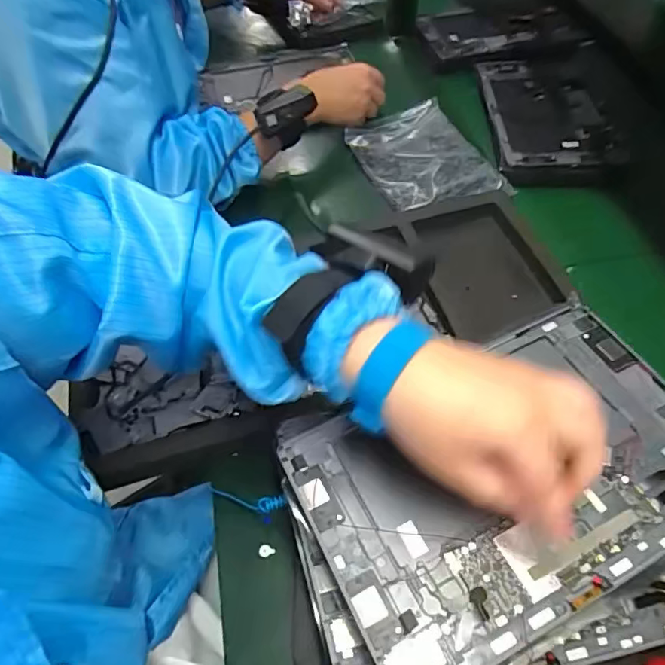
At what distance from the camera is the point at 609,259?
0.565m

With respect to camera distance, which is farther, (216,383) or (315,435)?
(216,383)

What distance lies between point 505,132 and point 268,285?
53.9 centimetres

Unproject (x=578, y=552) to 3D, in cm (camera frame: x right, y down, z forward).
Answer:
(14.0, 12.5, 28.2)

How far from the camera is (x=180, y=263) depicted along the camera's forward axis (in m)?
0.325

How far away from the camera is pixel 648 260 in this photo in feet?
1.826

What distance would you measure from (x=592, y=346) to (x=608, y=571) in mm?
157

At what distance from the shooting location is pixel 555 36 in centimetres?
81.0

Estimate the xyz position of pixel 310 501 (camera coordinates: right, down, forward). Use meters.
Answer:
(-0.013, 0.105, 0.317)

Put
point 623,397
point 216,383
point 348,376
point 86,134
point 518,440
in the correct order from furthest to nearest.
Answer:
point 86,134 > point 216,383 > point 623,397 > point 348,376 > point 518,440

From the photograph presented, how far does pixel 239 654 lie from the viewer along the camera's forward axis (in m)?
0.366

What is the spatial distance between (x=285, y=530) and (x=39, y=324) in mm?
242

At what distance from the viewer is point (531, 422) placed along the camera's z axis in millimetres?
242

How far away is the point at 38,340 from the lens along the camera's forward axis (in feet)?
0.887

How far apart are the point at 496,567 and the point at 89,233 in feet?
0.991

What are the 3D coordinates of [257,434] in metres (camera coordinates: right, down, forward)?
(-0.065, 0.089, 0.444)

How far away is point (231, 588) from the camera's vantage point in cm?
39.5

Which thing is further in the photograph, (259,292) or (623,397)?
(623,397)

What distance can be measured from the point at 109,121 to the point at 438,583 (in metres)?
0.521

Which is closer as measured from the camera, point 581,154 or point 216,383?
point 216,383

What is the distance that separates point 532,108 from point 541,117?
0.084ft

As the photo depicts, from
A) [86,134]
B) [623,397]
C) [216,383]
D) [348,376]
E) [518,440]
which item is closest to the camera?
[518,440]

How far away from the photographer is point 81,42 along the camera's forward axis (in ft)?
1.641
